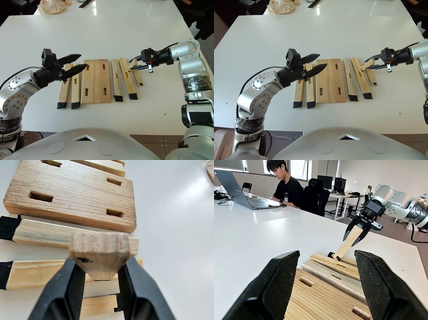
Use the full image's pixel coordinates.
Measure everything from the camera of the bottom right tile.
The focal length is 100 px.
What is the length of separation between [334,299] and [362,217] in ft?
0.735

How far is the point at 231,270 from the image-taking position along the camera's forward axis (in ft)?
0.887

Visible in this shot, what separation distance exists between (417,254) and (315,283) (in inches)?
21.20

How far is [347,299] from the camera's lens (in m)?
0.217

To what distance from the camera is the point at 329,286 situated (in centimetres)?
24.0

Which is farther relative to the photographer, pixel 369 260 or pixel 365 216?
pixel 365 216

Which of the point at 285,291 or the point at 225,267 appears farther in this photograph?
the point at 225,267

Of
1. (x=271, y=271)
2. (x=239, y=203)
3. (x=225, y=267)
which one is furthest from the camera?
(x=239, y=203)

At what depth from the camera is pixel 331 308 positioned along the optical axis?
19.3 cm

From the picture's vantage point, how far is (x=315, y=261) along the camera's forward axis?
0.315m

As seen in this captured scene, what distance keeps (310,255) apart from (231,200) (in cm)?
96.3

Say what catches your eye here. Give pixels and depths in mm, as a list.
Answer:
- short crossbar (349, 243): 289 mm

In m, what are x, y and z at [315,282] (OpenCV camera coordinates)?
(-0.020, 0.086, 0.241)

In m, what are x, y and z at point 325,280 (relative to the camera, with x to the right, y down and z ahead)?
(0.006, 0.090, 0.264)

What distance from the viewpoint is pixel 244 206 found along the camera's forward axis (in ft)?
2.474

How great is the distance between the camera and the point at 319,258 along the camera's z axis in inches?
12.85

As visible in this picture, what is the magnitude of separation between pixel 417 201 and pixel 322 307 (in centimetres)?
38.4

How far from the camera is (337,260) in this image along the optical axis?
0.325 metres
